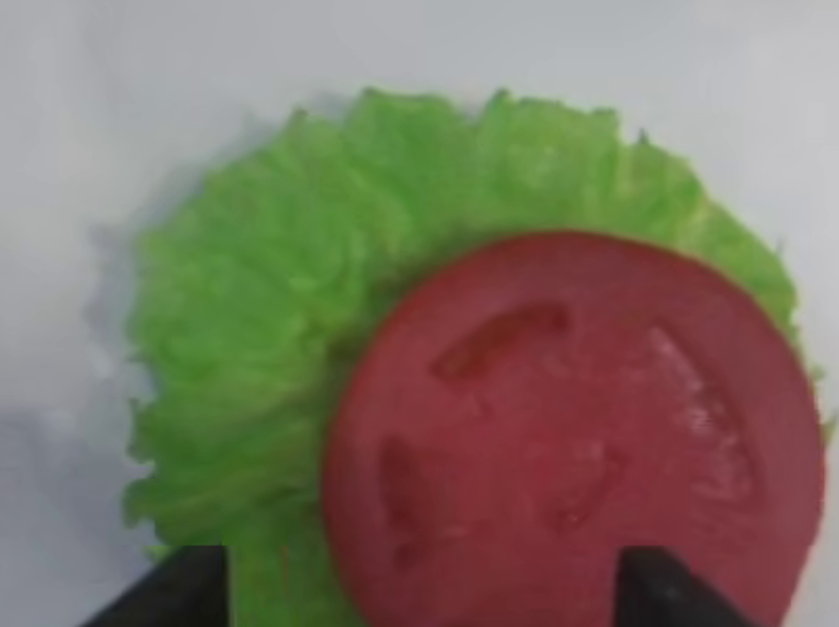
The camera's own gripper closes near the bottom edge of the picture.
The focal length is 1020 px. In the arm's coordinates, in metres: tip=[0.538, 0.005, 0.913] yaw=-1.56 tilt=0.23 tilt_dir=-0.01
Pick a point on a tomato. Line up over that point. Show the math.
Tomato: at (570, 469)
Spot straight below the gripper: (422, 532)
Gap right in the image ≈ 0.023 m
Gap up in the image ≈ 0.011 m
Image right, in the arm's axes = (cos(yaw), sin(yaw)) = (cos(-1.56), sin(-1.56)) = (0.011, -1.000)
Image up, in the arm's axes = (-sin(yaw), cos(yaw)) = (1.000, 0.011)
Move = gap right × image right + gap up × image up = 0.023 × (0.011, -1.000) + 0.011 × (1.000, 0.011) = (0.011, -0.023) m
New position = tip + move = (0.538, 0.005) + (0.011, -0.023) = (0.549, -0.018) m
Distance to move = √(0.011² + (-0.023)²) = 0.025 m
Lined up before the move (within 0.02 m)? 0.025 ≥ 0.02, so no
